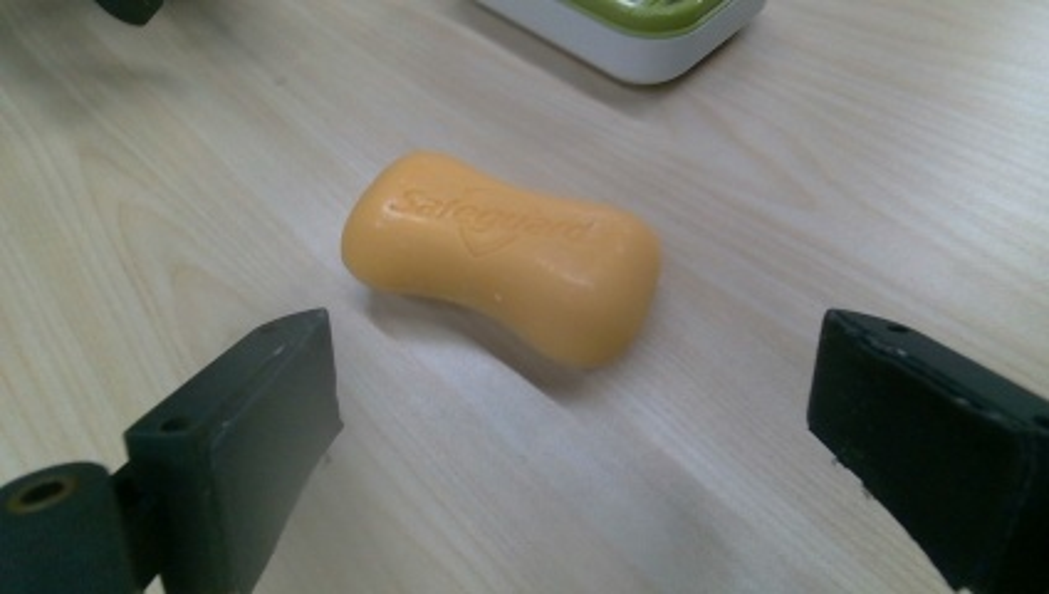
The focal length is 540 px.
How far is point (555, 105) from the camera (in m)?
0.216
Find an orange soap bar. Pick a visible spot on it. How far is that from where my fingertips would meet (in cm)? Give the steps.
Where the fingertips would meet: at (566, 328), depth ≈ 11.2 cm
Orange soap bar: at (540, 258), depth ≈ 14.2 cm
Ahead = object depth − fingertip depth = 14.2 − 11.2 = 3.0 cm
Right of the fingertips ≈ -0.4 cm
Down from the fingertips ≈ -1.7 cm
Distance = √(ahead² + right² + down²) = √(3.0² + (-0.4)² + (-1.7)²) = 3.5 cm
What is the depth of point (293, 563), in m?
0.133
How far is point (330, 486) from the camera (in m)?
0.142
